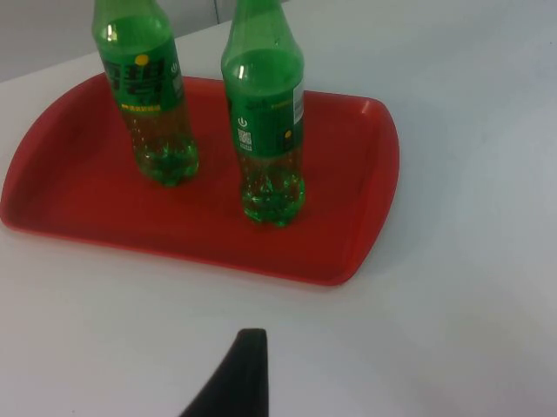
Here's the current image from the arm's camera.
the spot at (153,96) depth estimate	18 in
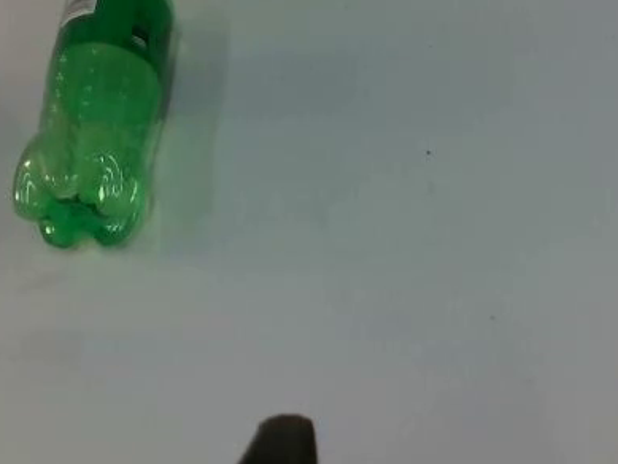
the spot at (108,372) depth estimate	18 in
